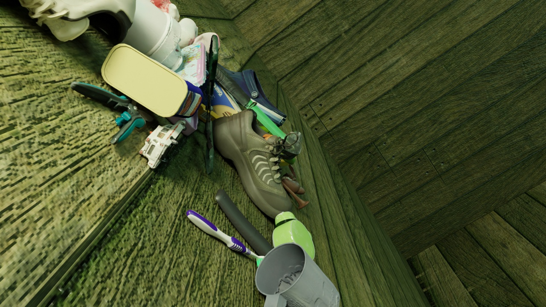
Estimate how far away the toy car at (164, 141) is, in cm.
52.8
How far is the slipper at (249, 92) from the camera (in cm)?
99.9
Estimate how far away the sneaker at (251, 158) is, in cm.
76.2
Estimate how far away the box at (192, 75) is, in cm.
70.4
